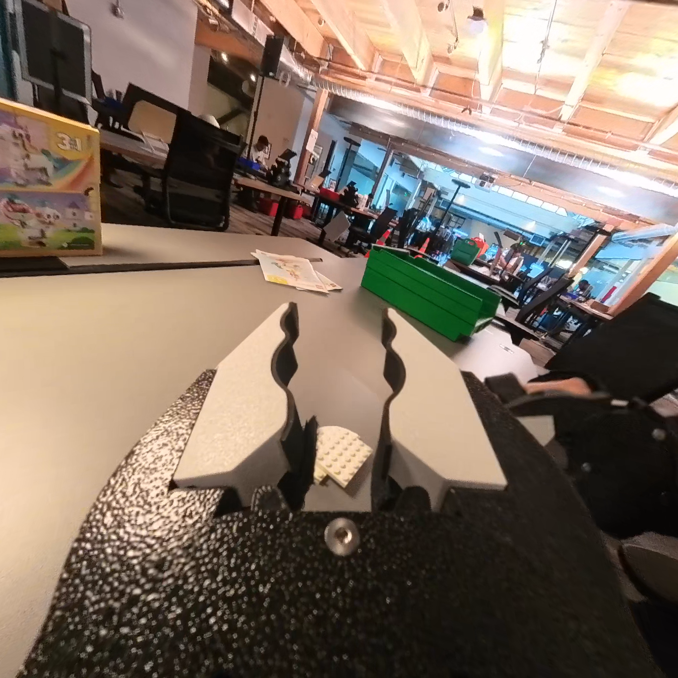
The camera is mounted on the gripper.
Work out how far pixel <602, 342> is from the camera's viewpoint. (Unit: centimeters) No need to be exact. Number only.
106

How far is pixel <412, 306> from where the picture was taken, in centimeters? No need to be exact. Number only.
64

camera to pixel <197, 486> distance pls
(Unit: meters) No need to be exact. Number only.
0.06

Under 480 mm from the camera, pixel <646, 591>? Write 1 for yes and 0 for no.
1

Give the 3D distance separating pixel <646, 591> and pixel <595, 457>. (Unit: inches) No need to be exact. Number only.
7

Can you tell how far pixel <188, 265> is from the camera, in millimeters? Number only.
450

